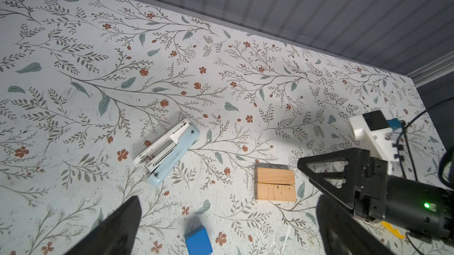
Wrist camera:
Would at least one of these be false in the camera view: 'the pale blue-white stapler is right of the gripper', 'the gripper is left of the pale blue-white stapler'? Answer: yes
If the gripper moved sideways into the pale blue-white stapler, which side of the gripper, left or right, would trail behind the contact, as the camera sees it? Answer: right
